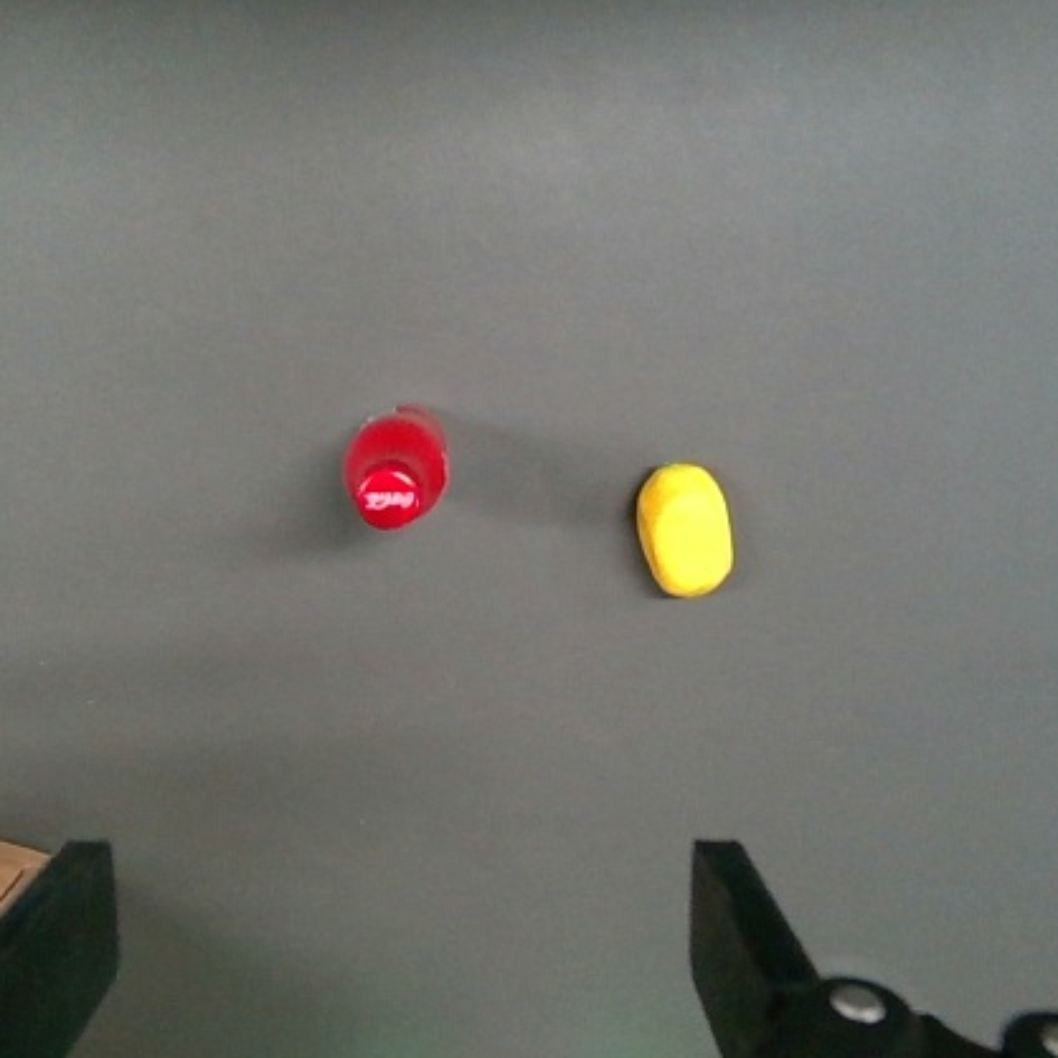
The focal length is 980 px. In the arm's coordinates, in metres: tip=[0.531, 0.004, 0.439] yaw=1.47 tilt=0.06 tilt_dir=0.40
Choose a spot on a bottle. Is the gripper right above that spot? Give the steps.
Bottle: at (394, 470)
Where the gripper would land: (418, 479)
Error right in the image ≈ -0.008 m
Error up in the image ≈ 0.027 m
Image right, in the arm's axes = (cos(yaw), sin(yaw)) = (cos(1.47), sin(1.47)) = (0.101, 0.995)
Image up, in the arm's axes = (-sin(yaw), cos(yaw)) = (-0.995, 0.101)
Move = error right * image right + error up * image up = -0.008 * (0.101, 0.995) + 0.027 * (-0.995, 0.101) = (-0.028, -0.005) m
Target = tip + move = (0.531, 0.004) + (-0.028, -0.005) = (0.503, -0.001) m
Length of the move = sqrt((-0.028)^2 + (-0.005)^2) = 0.028 m
Lined up (within 0.02 m)? 0.028 >= 0.02, so no
